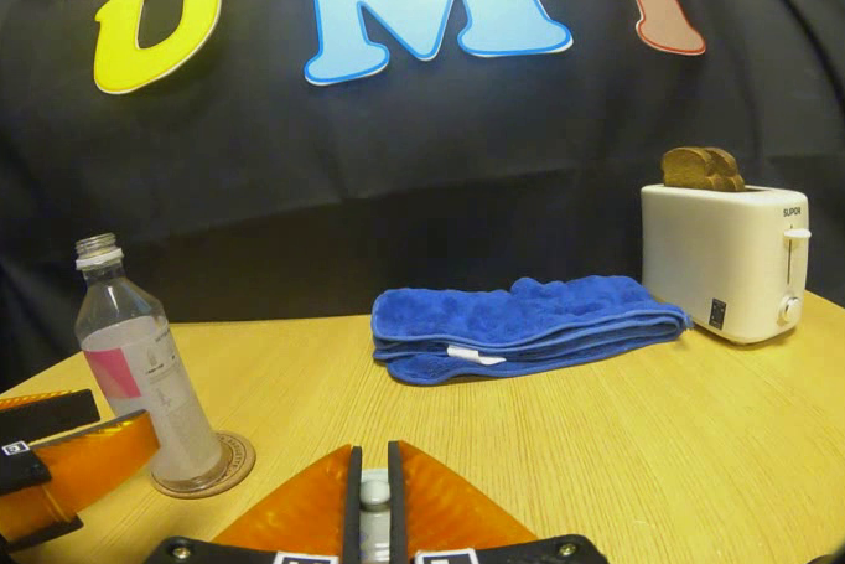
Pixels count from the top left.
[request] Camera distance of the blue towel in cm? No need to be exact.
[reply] approximately 38 cm
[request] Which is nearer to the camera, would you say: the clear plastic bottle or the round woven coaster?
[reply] the clear plastic bottle
